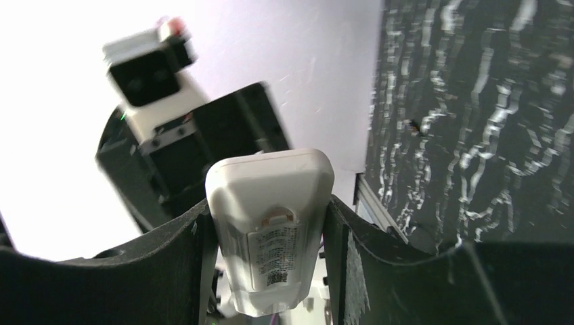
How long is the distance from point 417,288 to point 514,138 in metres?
0.317

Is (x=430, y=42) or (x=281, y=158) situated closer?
(x=281, y=158)

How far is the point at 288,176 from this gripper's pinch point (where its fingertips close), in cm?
4.5

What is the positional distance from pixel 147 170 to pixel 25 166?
2.537 ft

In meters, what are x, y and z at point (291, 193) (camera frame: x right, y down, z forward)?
(0.001, 0.011, 0.111)

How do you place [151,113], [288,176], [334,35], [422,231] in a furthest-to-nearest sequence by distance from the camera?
1. [334,35]
2. [422,231]
3. [151,113]
4. [288,176]

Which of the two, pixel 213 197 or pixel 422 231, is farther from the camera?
pixel 422 231

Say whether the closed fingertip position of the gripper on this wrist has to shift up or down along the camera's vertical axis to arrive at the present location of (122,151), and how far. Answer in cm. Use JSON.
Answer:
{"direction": "up", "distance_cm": 2.7}

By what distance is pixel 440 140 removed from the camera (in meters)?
0.414

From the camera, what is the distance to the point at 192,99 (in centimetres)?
22.8

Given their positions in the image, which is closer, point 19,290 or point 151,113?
point 19,290

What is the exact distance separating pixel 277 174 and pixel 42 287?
74 millimetres

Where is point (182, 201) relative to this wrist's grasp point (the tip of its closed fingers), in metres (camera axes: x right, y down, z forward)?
(-0.069, 0.009, 0.065)

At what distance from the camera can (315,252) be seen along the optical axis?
142 millimetres

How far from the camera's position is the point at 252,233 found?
0.389 feet

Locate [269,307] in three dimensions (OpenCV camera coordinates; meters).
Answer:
(-0.010, 0.081, 0.167)

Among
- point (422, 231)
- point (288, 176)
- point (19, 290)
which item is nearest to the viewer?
point (19, 290)

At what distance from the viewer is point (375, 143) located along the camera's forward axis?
671 millimetres

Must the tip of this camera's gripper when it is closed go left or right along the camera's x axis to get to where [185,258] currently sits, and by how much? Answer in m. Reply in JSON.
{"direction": "left", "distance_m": 0.024}

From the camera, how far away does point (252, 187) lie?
0.106 meters

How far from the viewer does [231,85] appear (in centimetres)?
67.7

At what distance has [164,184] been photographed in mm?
218

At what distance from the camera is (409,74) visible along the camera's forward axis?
0.501 m

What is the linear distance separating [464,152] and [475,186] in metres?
0.045

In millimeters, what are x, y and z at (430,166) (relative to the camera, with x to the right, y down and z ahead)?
(217, 1, 442)

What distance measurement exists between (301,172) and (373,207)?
0.622m

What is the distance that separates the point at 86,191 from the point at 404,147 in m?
0.776
